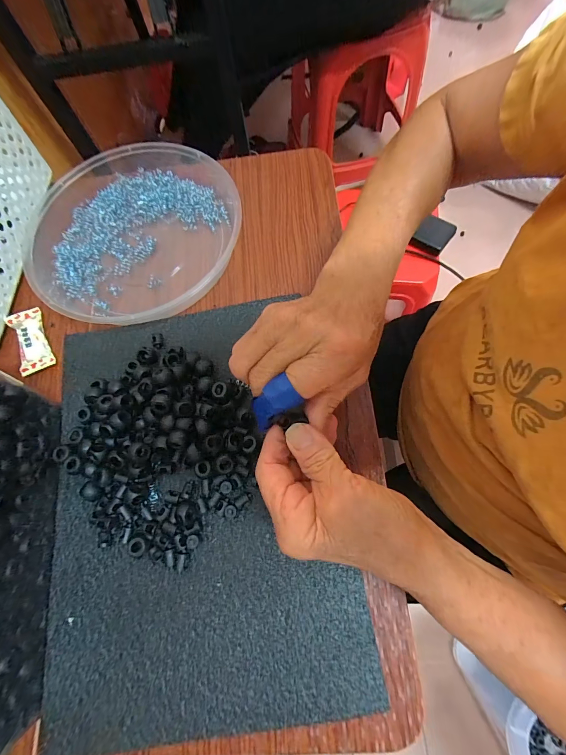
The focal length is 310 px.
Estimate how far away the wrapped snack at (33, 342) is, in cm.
32.9
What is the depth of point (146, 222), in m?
0.33
